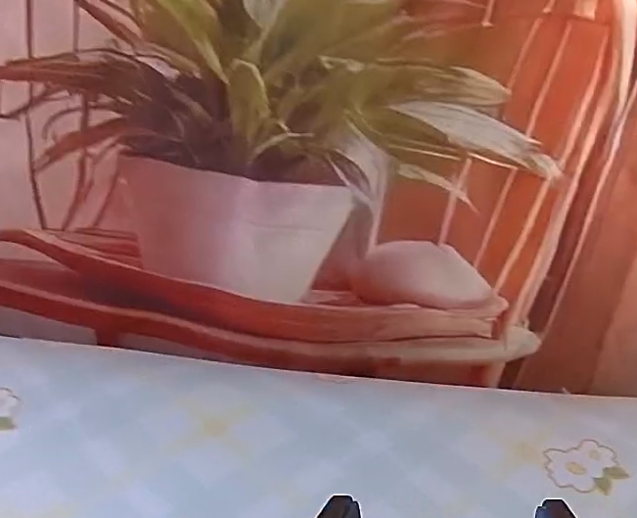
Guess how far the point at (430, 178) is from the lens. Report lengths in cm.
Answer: 42.2 centimetres
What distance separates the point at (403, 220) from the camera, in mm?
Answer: 437 millimetres
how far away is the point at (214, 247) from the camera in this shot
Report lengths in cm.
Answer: 45.2 centimetres
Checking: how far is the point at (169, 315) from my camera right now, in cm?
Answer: 48.0 centimetres
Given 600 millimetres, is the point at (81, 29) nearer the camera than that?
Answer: yep
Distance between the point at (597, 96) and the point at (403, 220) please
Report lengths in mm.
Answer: 136 millimetres
